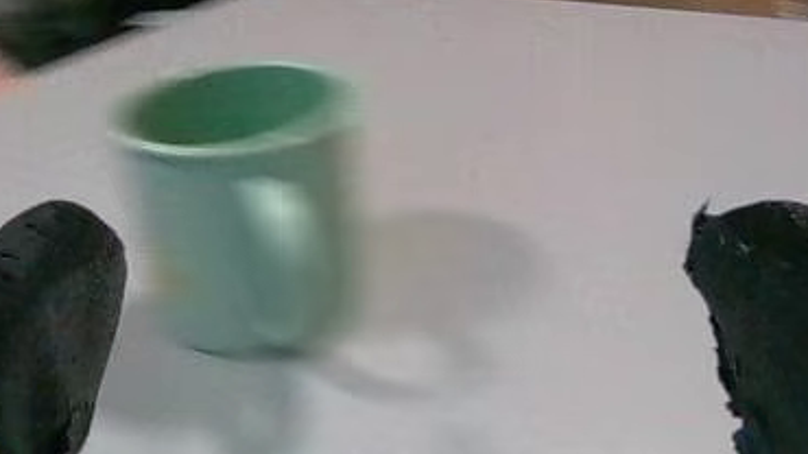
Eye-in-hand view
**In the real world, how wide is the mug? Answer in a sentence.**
I'd put it at 6.9 cm.

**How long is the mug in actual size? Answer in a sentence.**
My estimate is 10.6 cm.

